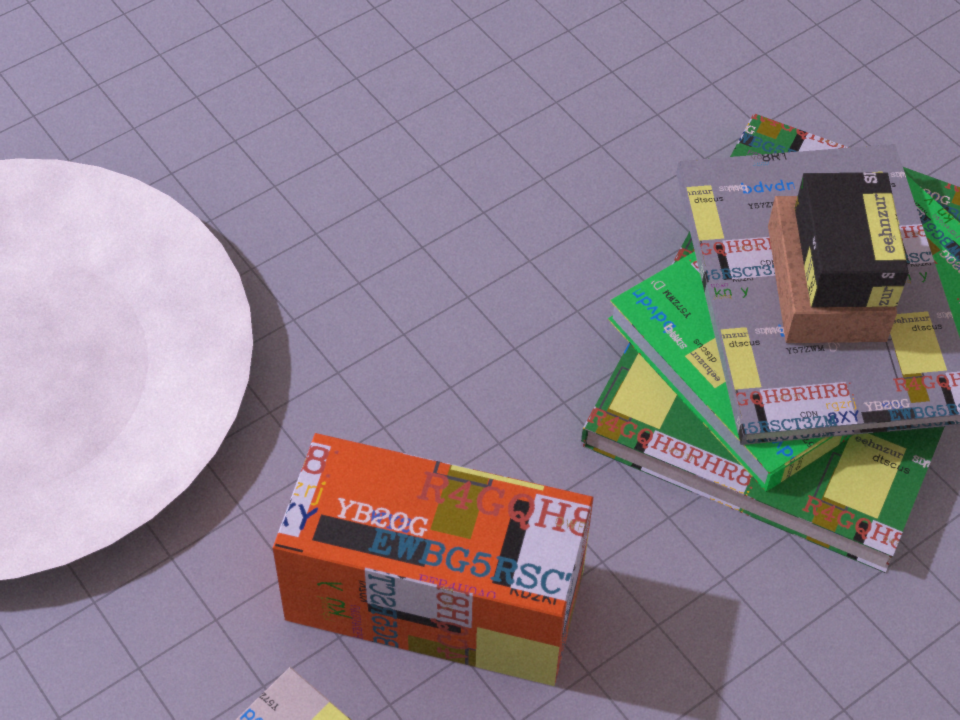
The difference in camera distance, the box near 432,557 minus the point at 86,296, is -162mm.
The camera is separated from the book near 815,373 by 856mm.
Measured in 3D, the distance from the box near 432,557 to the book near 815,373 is 222mm.
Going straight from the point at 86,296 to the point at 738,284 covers 341mm.
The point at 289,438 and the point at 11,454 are 137mm apart.
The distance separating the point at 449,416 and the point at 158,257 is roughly 181mm.
